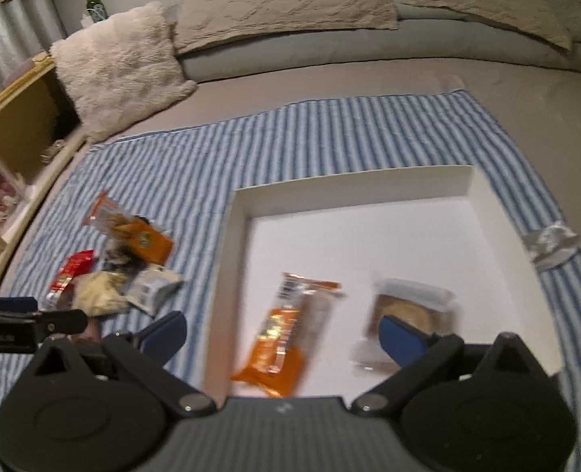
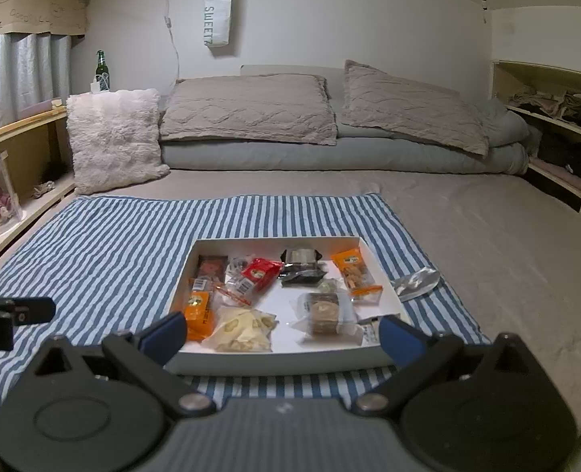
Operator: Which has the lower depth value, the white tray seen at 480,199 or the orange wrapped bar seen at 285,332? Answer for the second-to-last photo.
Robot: the orange wrapped bar
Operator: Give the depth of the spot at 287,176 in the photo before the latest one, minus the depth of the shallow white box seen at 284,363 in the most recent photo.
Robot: 113mm
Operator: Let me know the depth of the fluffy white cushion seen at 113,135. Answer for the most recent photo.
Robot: around 819mm
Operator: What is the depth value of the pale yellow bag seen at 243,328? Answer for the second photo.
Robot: around 364mm
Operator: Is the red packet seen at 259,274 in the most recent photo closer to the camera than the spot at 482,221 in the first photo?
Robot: no
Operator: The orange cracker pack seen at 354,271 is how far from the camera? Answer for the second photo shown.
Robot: around 495mm
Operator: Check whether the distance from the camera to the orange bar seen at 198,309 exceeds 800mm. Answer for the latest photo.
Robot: no
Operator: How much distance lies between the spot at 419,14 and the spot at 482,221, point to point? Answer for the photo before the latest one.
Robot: around 740mm
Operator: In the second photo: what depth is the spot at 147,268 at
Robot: around 526mm
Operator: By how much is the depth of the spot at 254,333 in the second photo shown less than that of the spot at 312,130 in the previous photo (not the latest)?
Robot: 144mm
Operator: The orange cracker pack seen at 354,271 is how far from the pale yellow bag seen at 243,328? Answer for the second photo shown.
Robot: around 221mm
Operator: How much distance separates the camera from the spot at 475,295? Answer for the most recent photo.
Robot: around 481mm
